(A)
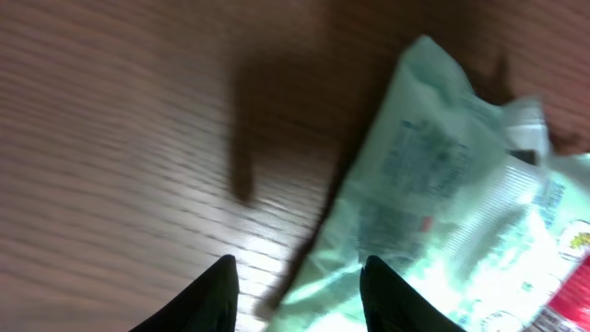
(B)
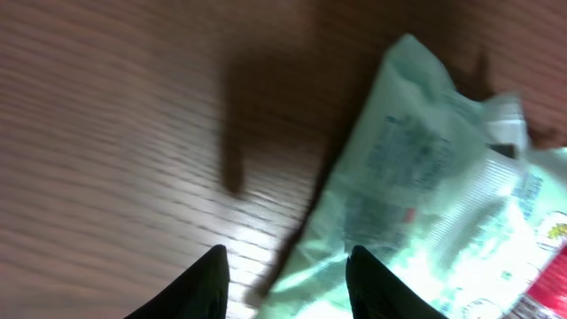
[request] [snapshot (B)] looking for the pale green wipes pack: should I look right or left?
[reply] right
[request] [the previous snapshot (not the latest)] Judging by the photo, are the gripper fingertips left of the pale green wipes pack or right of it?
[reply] left
